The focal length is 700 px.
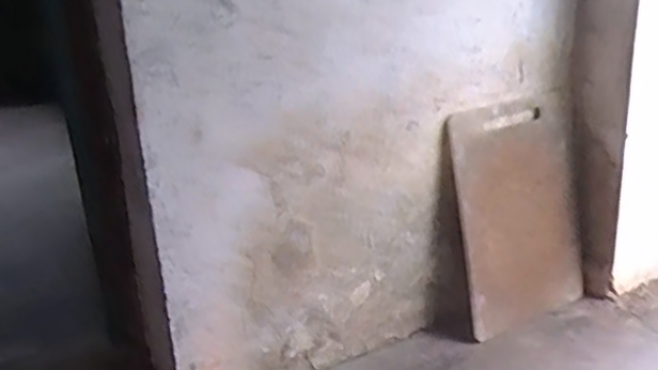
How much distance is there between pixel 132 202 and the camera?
1109 millimetres

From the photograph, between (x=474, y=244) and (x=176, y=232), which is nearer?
(x=176, y=232)

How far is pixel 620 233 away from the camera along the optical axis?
4.228 feet

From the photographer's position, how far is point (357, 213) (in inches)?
45.43

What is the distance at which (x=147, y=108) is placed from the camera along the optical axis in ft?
2.954

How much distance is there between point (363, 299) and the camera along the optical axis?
1.201m

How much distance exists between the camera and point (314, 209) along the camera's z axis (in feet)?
3.631

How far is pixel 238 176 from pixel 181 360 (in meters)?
0.290

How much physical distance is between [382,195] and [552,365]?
40.2cm

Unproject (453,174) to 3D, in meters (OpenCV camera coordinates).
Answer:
(0.214, -0.017, 1.207)

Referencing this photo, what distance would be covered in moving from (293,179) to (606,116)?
0.584 meters

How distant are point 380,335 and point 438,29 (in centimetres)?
52.8

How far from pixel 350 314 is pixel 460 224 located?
24.5 centimetres

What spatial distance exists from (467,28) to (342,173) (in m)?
0.312

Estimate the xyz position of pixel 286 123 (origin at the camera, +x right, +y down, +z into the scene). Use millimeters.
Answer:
(-62, -91, 1041)

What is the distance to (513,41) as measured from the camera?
1200 millimetres

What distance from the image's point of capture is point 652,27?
116.6 centimetres

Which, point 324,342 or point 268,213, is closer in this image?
point 268,213

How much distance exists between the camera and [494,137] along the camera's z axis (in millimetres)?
1235

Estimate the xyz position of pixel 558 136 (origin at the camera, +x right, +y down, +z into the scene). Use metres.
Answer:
(0.425, -0.090, 1.304)

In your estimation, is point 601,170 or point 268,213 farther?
point 601,170
